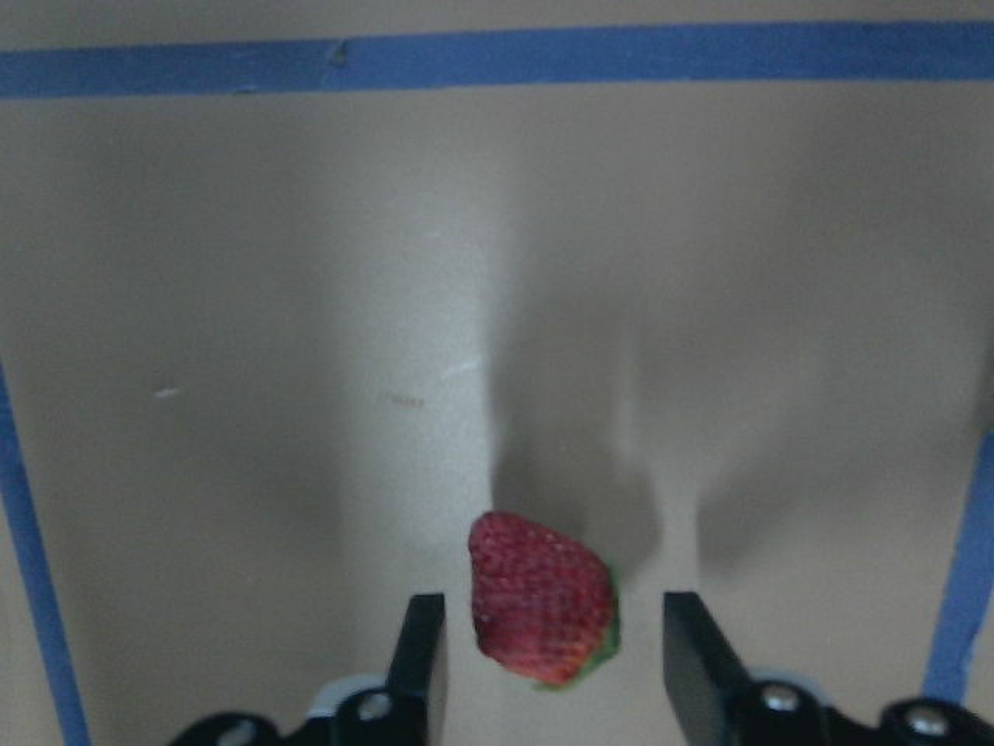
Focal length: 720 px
I'd like to know the width of the strawberry.
Answer: Something like 0.031 metres.
Guess how far the strawberry is from the lens.
Answer: 0.148 metres.
